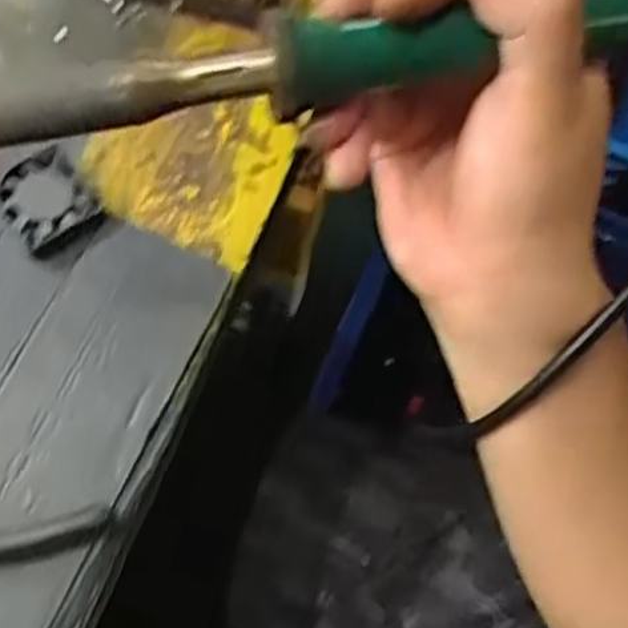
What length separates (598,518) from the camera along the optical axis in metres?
0.369

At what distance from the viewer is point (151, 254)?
1.300 ft

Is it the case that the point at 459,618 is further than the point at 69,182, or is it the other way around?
the point at 459,618

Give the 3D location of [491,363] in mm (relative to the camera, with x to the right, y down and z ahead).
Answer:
(63, 18, 337)

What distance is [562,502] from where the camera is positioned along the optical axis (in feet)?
1.203

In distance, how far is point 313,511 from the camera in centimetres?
50.8

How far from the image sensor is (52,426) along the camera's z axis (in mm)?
360

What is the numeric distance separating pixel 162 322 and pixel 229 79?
5.37 inches

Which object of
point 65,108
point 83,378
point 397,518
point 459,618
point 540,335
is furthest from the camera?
point 397,518

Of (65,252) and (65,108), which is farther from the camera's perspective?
(65,252)

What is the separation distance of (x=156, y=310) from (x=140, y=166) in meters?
0.075

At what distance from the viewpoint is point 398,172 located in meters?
0.340

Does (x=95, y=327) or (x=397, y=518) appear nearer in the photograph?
(x=95, y=327)

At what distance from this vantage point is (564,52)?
10.91 inches

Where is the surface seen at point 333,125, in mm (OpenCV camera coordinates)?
(5, -56, 287)

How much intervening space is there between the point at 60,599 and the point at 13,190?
0.569 feet

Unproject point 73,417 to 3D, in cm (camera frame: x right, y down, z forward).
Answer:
(-9.7, 4.2, 36.5)

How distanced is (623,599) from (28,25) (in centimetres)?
37.2

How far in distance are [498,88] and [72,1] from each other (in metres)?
0.246

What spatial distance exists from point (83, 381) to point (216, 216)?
95 mm

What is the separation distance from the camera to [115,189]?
16.27 inches

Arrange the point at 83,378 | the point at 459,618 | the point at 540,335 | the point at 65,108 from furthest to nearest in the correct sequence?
1. the point at 459,618
2. the point at 83,378
3. the point at 540,335
4. the point at 65,108

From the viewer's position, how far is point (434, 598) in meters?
0.459
